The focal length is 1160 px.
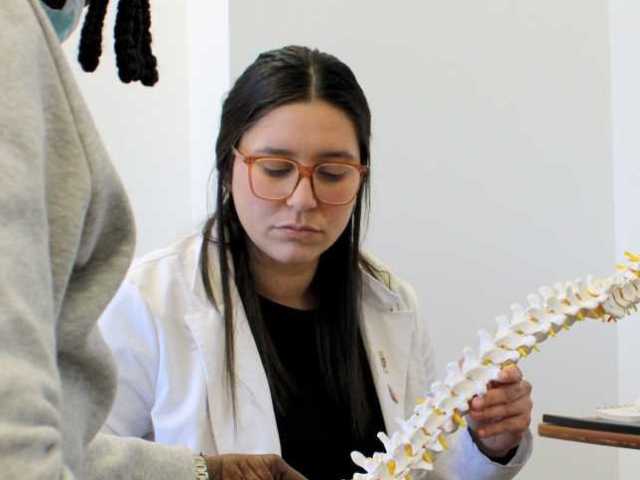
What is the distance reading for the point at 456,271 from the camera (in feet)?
7.94

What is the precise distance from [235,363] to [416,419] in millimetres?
326

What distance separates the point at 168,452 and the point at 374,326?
86 cm

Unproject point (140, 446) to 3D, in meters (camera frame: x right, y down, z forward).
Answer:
(-0.15, 0.17, 0.97)

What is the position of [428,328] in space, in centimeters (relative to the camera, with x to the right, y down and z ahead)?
(20, 17, 217)

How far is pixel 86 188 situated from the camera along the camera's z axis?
0.68 meters

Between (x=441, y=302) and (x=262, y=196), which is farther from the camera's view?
(x=441, y=302)

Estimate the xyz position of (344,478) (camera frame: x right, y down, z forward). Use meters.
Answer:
(0.04, 0.35, 1.68)

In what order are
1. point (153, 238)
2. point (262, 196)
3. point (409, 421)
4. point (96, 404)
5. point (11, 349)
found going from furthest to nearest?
point (153, 238)
point (262, 196)
point (409, 421)
point (96, 404)
point (11, 349)

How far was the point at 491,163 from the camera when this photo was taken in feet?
8.18

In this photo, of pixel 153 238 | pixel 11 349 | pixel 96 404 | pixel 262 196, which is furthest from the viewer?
pixel 153 238

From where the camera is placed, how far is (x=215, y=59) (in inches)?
89.9

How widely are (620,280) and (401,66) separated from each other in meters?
0.99

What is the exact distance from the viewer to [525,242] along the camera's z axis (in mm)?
2516

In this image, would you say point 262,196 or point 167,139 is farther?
point 167,139

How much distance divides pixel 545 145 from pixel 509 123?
0.11 metres

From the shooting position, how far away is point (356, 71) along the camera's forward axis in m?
2.35

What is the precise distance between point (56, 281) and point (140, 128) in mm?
1724

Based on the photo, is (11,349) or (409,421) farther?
(409,421)

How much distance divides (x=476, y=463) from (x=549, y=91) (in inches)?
45.2

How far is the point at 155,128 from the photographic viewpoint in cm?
238

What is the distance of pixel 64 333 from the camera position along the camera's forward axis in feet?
2.31

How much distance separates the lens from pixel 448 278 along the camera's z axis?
2.41 meters
